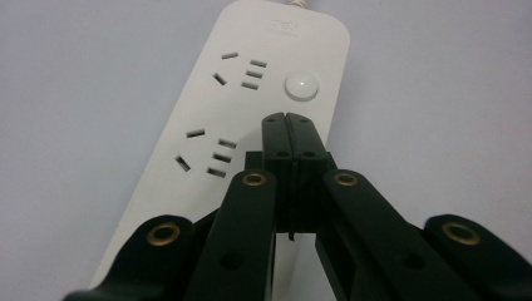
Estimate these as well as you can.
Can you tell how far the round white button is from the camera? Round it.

12 cm.

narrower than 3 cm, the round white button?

Yes.

